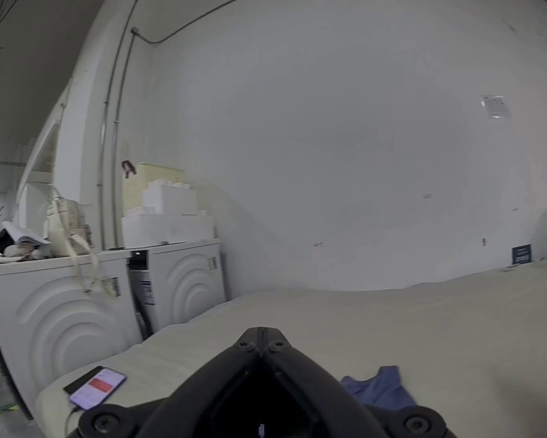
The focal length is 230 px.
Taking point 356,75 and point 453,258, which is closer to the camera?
point 453,258

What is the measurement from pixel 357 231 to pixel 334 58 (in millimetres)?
1126

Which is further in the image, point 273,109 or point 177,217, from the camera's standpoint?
point 273,109

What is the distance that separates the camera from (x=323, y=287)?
1.26 m

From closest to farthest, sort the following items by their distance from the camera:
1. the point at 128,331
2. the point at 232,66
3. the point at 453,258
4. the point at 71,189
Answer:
the point at 128,331, the point at 453,258, the point at 71,189, the point at 232,66

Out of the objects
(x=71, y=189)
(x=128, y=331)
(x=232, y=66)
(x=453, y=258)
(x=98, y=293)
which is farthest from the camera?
(x=232, y=66)

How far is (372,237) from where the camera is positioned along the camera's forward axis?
1165 millimetres

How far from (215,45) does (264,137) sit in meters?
1.13

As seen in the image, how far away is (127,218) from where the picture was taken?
3.040 ft

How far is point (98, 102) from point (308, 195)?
6.127ft

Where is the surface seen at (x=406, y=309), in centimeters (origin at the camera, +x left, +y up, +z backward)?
(-51.3, -34.0, -73.3)

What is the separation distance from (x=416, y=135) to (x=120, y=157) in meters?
2.17

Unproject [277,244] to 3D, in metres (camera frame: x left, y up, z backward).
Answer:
(-0.022, -0.154, -1.372)

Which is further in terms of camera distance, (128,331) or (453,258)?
(453,258)

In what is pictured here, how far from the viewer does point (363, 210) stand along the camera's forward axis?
1.19 m

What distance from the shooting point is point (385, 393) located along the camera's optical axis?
1.067 feet

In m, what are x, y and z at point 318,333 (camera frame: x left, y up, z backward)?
(-0.149, -0.369, -0.669)

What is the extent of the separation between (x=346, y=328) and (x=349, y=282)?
22.03 inches

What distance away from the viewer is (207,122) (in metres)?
1.58

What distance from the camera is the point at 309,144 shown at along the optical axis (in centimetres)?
130.3

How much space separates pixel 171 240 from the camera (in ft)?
3.50

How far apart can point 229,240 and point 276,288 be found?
445 millimetres

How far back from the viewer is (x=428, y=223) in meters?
1.05
